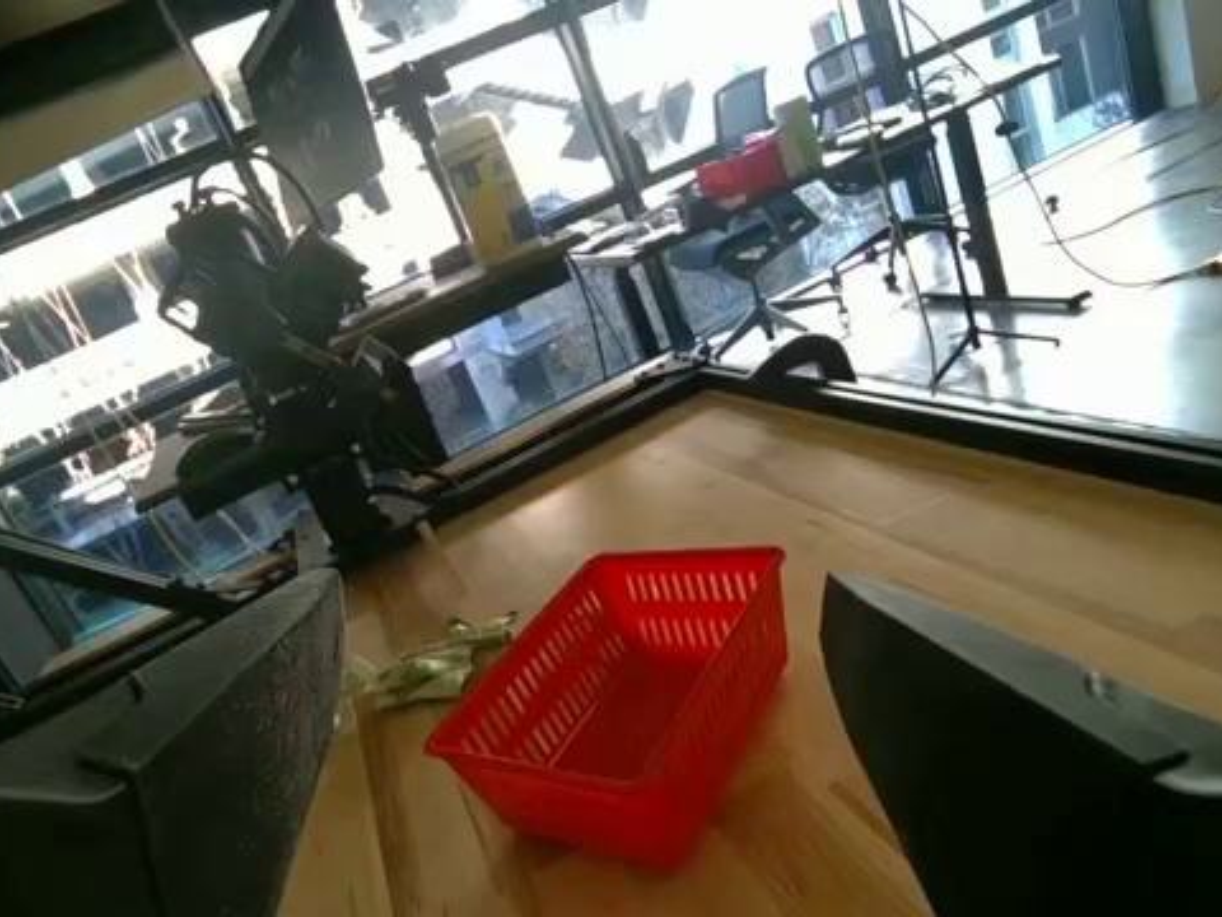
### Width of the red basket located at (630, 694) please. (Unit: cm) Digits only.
16.4

